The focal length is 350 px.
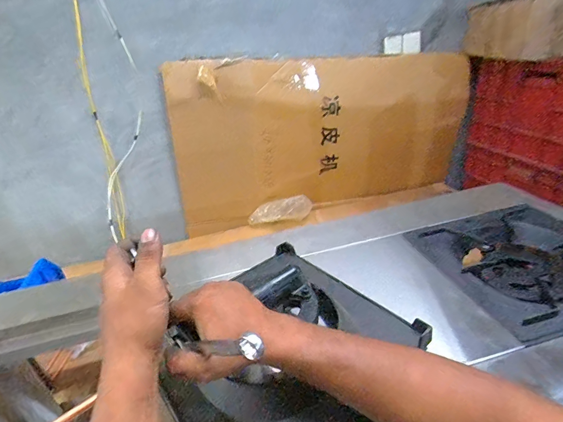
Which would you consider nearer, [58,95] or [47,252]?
[58,95]

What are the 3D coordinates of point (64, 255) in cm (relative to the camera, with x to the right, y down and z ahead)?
(-79.0, 16.4, 126.5)

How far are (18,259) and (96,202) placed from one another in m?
0.329

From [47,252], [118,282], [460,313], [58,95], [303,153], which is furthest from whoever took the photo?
[303,153]

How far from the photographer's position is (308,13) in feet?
3.910

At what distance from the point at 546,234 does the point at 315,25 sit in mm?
1000

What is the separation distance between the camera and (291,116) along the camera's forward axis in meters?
1.360

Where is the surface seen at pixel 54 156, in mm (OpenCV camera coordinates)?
(-764, -184, 1168)

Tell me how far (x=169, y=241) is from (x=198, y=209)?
17.5 cm

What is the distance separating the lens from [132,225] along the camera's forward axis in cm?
131.7

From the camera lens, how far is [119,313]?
29.2 cm

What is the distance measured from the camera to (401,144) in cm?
132.8

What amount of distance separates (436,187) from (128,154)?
4.024 ft

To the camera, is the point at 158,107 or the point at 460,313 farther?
the point at 158,107

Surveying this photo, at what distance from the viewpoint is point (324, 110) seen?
4.250 ft

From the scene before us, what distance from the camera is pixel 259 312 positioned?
0.370 m

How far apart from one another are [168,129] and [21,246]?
659mm

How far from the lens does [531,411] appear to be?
30.0 centimetres

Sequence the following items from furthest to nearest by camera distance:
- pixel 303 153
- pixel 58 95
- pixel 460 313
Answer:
pixel 303 153 → pixel 58 95 → pixel 460 313

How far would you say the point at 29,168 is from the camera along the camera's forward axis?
116.2cm

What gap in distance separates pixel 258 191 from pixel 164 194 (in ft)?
1.218

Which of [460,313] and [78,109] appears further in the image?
[78,109]

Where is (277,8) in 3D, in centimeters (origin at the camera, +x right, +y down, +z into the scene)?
(-1.4, -68.7, 118.1)
